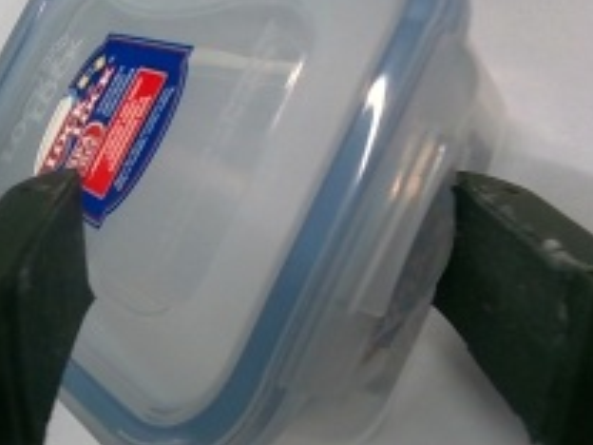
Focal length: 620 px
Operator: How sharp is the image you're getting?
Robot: It is somewhat blurry and low in resolution, so fine details are soft.
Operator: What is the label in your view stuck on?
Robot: The label is on the lid of the clear plastic container.
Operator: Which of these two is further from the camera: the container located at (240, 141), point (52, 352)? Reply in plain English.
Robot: The container located at (240, 141).
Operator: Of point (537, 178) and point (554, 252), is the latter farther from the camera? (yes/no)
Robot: No
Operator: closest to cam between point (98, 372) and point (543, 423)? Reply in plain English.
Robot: Should be point (543, 423).
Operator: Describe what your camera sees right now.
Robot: A clear plastic food container with a blue seal and a red, white and blue label on its lid sits on a white surface between my two dark gripper fingers.
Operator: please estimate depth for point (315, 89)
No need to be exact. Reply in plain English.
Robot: That's 9 centimeters.
